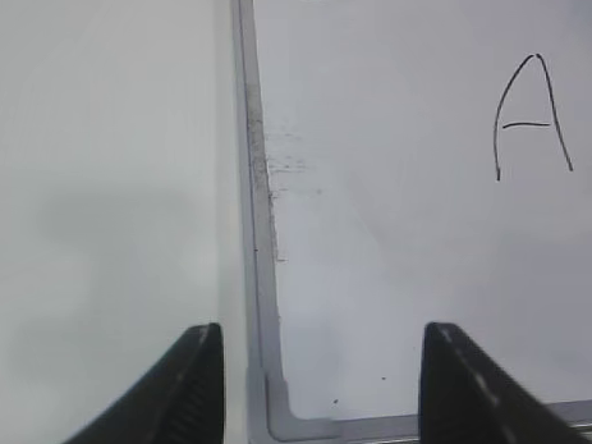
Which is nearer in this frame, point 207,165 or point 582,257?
point 582,257

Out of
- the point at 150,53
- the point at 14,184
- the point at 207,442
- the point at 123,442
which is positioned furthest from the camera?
the point at 150,53

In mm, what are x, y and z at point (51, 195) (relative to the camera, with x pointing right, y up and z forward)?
(-151, 17, 394)

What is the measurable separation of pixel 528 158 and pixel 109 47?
0.318 meters

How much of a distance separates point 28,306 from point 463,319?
235 millimetres

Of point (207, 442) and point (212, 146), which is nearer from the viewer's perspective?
point (207, 442)

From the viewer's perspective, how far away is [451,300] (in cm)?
34.8

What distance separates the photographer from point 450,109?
1.447ft

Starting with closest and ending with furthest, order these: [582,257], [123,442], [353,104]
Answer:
[123,442]
[582,257]
[353,104]

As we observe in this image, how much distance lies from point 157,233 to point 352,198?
12.0 centimetres

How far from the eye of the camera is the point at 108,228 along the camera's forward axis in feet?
1.245

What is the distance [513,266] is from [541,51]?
0.209 meters

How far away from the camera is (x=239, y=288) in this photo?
1.169 ft

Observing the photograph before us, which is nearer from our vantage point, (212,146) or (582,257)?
(582,257)

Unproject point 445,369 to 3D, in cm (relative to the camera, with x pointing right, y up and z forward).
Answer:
(2.4, -2.3, 10.0)

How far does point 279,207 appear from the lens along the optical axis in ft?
1.258

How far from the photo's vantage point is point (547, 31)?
500 millimetres

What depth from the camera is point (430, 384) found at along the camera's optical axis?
0.110m

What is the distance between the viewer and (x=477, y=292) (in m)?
0.351

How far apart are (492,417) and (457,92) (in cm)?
39.8

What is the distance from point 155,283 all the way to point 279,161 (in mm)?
112

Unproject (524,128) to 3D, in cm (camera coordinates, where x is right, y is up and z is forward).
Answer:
(15.9, 6.5, 43.2)

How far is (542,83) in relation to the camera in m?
0.462
